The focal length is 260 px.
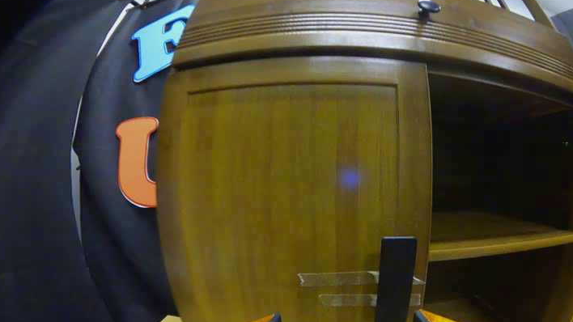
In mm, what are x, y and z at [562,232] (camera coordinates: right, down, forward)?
(353, 88, 177)

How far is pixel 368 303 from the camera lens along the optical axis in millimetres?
208

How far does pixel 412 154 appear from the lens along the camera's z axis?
213 millimetres

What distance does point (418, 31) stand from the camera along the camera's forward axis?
220 mm

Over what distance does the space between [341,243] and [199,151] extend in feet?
0.549

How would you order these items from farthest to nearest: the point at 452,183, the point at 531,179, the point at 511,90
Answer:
the point at 452,183
the point at 531,179
the point at 511,90

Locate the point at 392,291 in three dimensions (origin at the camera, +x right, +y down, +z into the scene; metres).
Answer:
(0.087, 0.126, 0.179)

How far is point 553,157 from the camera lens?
9.38 inches

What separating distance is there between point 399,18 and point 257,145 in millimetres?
216

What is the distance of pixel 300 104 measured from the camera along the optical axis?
234 millimetres

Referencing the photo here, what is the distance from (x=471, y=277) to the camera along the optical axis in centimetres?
44.5

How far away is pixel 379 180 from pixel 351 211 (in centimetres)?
4.0

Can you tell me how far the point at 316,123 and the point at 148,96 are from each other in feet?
2.311

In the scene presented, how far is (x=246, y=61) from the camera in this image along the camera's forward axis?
247 millimetres

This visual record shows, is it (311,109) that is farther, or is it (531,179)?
(531,179)

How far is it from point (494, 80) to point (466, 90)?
1.79 inches

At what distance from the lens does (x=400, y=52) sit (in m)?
0.221

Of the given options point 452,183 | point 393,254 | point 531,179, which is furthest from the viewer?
point 452,183

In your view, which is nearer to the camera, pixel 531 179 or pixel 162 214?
pixel 162 214

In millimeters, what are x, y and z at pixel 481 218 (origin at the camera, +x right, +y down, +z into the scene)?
(331, 101, 340)

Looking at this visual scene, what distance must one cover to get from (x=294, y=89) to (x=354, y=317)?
26.2 cm

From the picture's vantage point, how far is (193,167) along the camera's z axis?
24.3cm
